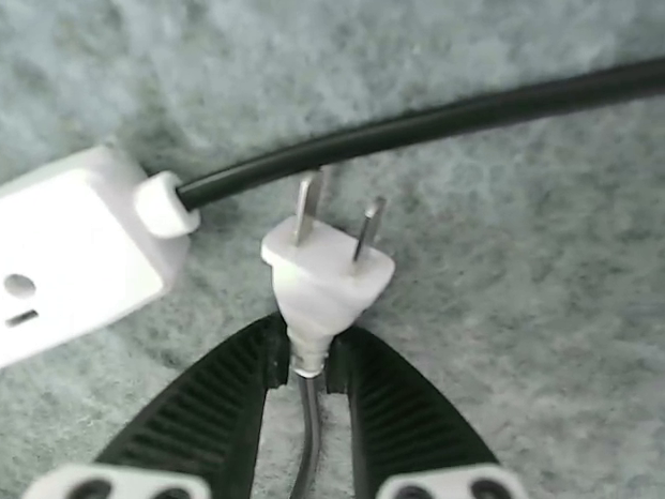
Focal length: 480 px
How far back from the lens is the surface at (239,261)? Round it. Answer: I'd say 0.11 m.
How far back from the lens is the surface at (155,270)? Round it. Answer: I'd say 0.09 m.
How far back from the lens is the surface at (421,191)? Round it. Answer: I'd say 0.09 m.
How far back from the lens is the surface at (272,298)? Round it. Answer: I'd say 0.12 m.
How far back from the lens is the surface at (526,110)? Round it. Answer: I'd say 0.08 m.
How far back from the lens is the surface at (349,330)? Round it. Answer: I'd say 0.11 m.
